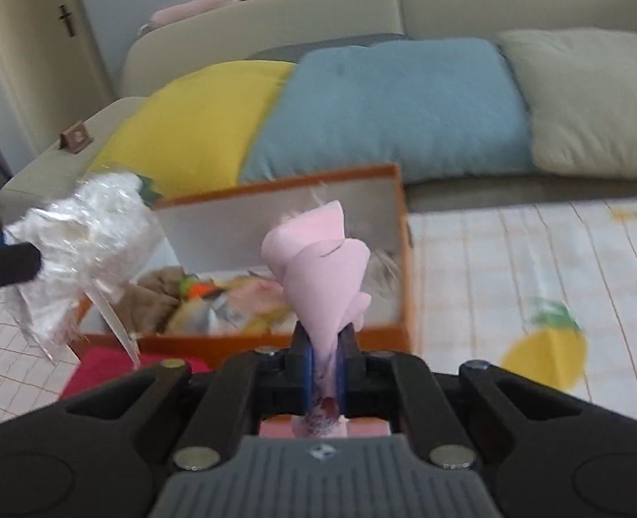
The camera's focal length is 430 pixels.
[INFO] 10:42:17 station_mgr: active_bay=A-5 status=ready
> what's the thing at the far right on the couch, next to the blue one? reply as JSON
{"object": "beige pillow"}
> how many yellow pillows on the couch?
Just one
> Depth to the point at (319, 267), please. Answer in a sentence.
The distance from the camera to the point at (319, 267) is 133 mm.
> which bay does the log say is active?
The active bay is A-5.
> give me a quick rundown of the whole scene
A black gripper is holding a pink, soft-looking item above a surface covered with a checked cloth. Behind it is an open box with an orange-brown rim and assorted soft-looking items inside, with crinkled clear plastic to its left. A light-coloured couch with yellow, blue and beige pillows is in the background.
